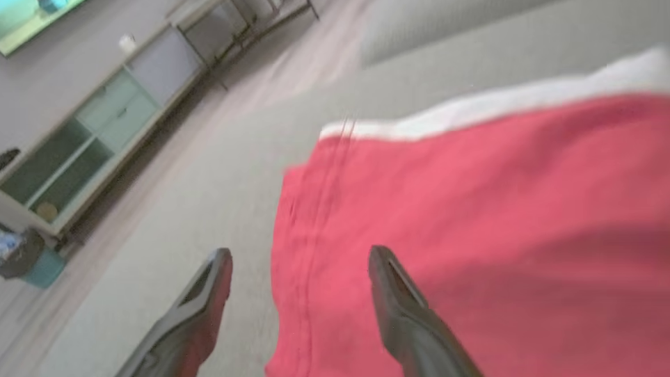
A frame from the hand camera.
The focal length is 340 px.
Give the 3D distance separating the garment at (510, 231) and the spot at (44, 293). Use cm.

The distance is about 214.6 cm.

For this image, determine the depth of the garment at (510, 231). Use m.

About 0.113 m from the camera.

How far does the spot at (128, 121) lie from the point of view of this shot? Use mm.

Its depth is about 1984 mm.

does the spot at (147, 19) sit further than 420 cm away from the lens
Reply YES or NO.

NO

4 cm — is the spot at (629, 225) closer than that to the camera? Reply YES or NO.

NO

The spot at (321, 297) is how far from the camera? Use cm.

Approximately 13.3 cm.

